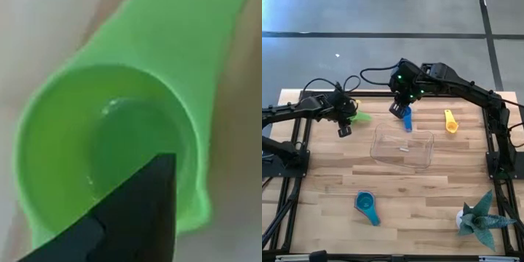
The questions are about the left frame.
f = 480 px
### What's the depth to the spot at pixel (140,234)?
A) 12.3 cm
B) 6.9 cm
B)

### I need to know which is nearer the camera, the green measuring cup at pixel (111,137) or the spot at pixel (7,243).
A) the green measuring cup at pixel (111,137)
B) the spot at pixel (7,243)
A)

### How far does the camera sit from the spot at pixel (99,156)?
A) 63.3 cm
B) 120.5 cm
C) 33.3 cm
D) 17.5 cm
D)

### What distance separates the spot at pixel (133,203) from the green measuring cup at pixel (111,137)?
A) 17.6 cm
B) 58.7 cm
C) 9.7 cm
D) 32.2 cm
C)

